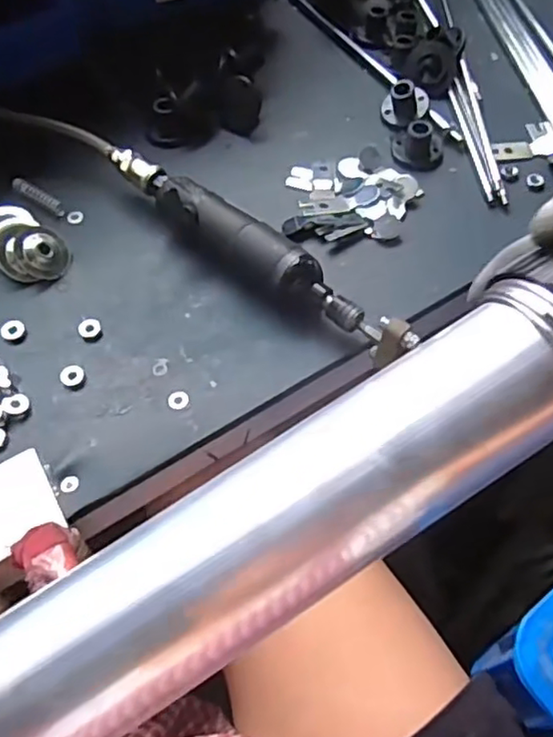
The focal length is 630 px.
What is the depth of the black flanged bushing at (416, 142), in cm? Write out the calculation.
Opposite edges: (390, 148), (442, 148)
Physical size across the view: about 4.4 cm
Size in the image = 442 - 390 = 52 px
Depth = focal length * physical size / size in the image = 630 * 4.4 / 52 = 53.3 cm
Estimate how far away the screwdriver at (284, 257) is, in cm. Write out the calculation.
Opposite edges: (111, 150), (407, 353)
Physical size across the view: about 25.7 cm
Size in the image = sqrt((407 - 111)^2 + (353 - 150)^2) = 359 px
Depth = focal length * physical size / size in the image = 630 * 25.7 / 359 = 45.1 cm
